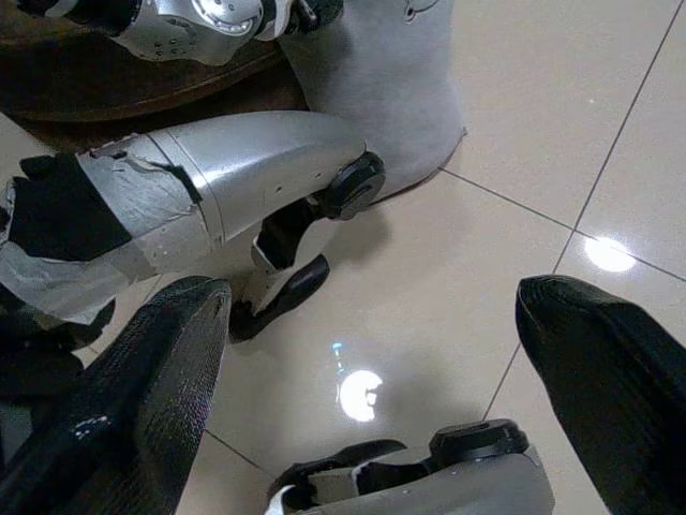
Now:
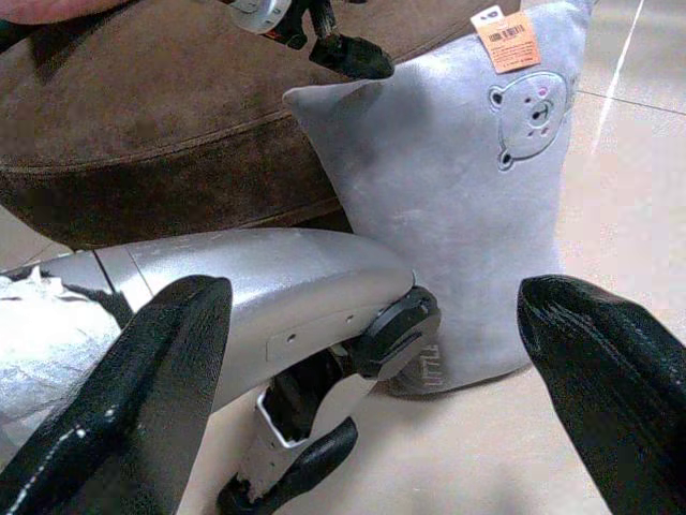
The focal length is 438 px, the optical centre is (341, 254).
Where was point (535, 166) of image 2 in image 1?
[431, 15]
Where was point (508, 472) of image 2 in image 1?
[422, 245]
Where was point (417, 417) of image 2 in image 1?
[357, 222]
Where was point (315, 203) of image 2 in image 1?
[262, 59]
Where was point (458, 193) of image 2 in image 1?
[377, 42]
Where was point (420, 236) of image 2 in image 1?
[351, 79]
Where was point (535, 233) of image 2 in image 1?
[432, 69]
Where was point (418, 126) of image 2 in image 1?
out of view
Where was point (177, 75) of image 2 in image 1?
out of view
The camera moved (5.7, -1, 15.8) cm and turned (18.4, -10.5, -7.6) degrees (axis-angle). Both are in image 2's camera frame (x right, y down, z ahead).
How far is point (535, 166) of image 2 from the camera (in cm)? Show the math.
Match in image 1: (431, 15)
Lens distortion: small
With the camera's turn undone = (431, 15) rotated by (-18.4, 10.5, 7.6) degrees = (525, 184)
Shift in y = 184 - 166 = 18 px
Pixels from centre = 184 - 254 = -70 px
Depth = (focal length * move down - pixels from centre * move ahead) / shift = (438 * (-1) - (-70) * 15.8) / 18 = (-438 - (-1106)) / 18 = 668 / 18 = 37.1 cm
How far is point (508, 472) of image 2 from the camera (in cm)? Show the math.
Match in image 1: (422, 245)
Lens distortion: small
With the camera's turn undone = (422, 245) rotated by (-18.4, 10.5, 7.6) degrees = (507, 411)
Shift in y = 411 - 472 = -61 px
Pixels from centre = 411 - 254 = 157 px
Depth = (focal length * move down - pixels from centre * move ahead) / shift = (438 * (-1) - 157 * 15.8) / (-61) = (-438 - 2480.6) / (-61) = -2918.6 / (-61) = 47.8 cm
